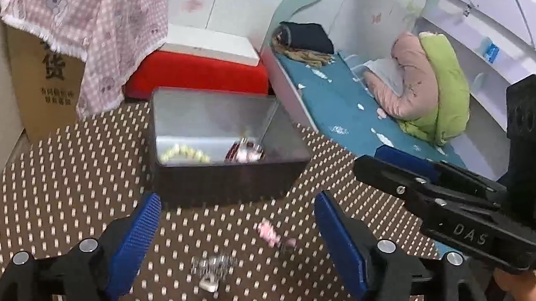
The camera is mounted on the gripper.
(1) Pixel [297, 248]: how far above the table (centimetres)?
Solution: 0.0 cm
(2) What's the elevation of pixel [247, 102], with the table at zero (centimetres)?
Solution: 6.0 cm
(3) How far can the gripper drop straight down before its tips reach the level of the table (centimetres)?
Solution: 10.7 cm
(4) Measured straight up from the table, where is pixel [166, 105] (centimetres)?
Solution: 5.1 cm
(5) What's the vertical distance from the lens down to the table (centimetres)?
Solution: 21.3 cm
